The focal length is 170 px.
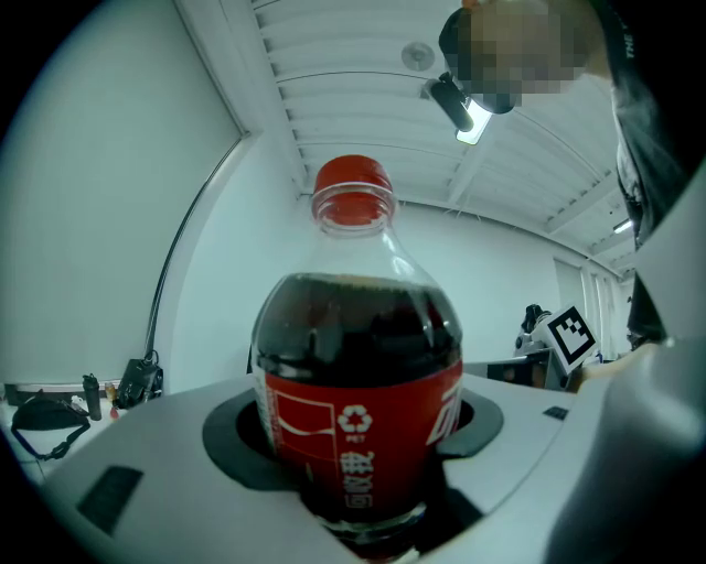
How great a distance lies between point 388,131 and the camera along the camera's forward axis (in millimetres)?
1275

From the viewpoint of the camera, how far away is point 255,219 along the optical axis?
1.309 meters

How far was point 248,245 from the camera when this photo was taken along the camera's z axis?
50.80 inches

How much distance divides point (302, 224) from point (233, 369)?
67.69 inches

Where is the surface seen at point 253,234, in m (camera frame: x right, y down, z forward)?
(-0.899, -0.435, 1.323)

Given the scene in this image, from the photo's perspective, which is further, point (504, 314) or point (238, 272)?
point (504, 314)

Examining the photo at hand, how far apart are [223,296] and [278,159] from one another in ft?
4.751

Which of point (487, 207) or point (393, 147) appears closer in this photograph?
point (393, 147)

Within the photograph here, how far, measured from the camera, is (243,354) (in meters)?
1.312

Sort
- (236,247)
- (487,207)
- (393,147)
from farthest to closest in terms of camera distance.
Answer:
(487,207) → (393,147) → (236,247)

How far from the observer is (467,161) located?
1.277 m

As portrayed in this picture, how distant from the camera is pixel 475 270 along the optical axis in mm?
1746

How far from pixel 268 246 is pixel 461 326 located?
223.3 cm

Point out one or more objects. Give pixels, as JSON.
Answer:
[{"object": "cola bottle", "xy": [354, 408]}]

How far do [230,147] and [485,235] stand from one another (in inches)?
117.50

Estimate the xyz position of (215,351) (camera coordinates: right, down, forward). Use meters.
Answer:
(-1.043, 0.525, 0.988)

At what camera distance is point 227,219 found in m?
1.008

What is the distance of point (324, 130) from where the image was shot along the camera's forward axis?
4.369 feet
